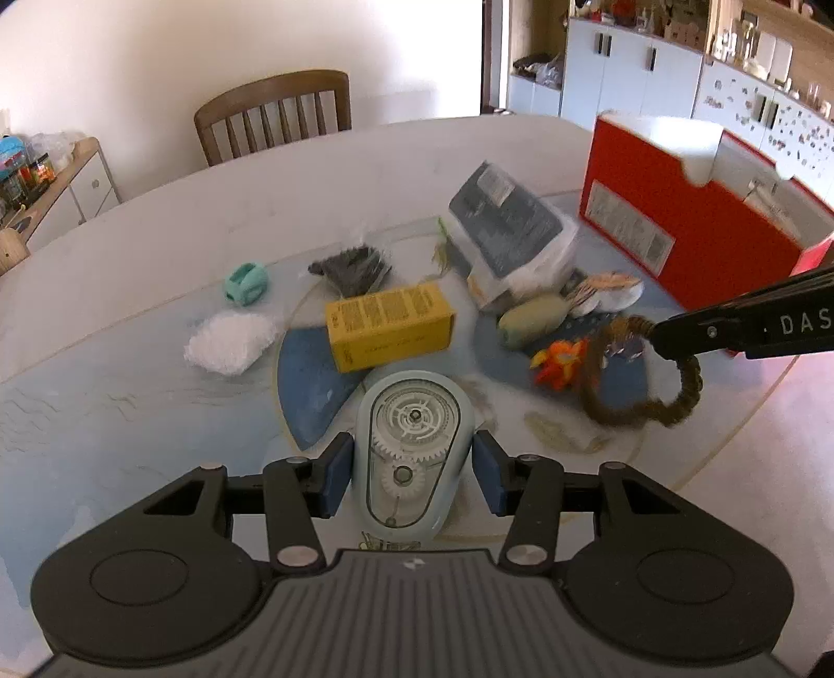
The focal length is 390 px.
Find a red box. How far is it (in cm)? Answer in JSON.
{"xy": [667, 184], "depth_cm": 23.4}
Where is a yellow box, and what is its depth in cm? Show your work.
Location: (389, 326)
Edges: (329, 339), (453, 312)
Span in pixels = sqrt((453 - 329)^2 + (339 - 312)^2) = 127 px
True span ≈ 7.2 cm
Distance = focal length * true span / span in pixels = 390 * 7.2 / 127 = 22.1 cm
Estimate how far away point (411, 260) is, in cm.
30.5
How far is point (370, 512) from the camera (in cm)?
13.6
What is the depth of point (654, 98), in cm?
149.1
